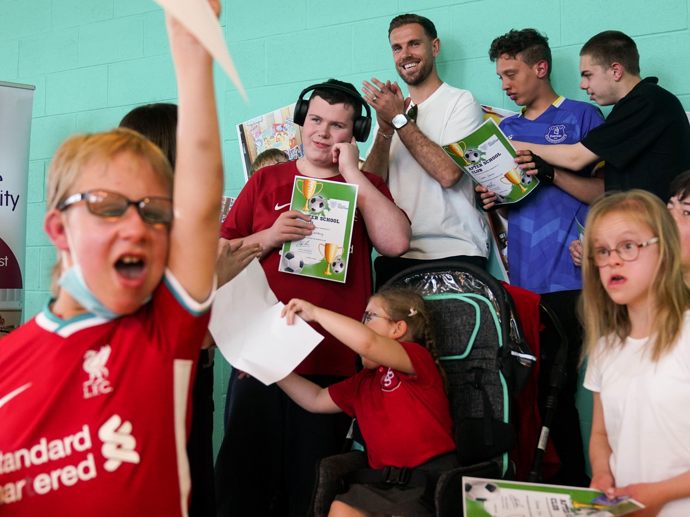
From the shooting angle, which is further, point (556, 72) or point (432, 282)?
point (556, 72)

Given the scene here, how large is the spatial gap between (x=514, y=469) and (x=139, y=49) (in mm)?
2944

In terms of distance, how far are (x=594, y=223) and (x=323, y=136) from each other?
97cm

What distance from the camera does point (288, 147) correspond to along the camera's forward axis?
3.10 meters

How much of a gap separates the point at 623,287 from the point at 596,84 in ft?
4.32

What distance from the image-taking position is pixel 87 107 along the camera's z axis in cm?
365

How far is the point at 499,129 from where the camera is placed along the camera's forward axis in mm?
2184

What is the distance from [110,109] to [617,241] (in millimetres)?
3047

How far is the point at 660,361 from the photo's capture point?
1232mm

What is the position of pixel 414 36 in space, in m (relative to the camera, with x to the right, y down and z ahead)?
(0.28, -0.90, 2.58)

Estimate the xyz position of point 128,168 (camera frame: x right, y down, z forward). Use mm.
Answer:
(-271, -112, 815)

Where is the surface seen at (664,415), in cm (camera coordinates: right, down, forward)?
(61, 30, 121)

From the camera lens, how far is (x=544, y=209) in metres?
2.43

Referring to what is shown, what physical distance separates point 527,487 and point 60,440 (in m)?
0.80

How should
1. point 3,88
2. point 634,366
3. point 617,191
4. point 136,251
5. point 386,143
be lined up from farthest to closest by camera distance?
point 3,88 → point 386,143 → point 617,191 → point 634,366 → point 136,251

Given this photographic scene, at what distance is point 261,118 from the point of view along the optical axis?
3.18 meters

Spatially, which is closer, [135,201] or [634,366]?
[135,201]

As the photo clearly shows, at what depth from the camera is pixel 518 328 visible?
179cm

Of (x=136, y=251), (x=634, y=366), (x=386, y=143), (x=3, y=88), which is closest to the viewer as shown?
(x=136, y=251)

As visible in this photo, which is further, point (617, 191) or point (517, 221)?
point (517, 221)

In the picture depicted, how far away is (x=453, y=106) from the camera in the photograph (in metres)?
2.55

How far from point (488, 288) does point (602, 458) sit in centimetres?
66

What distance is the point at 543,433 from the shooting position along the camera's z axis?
1.68m
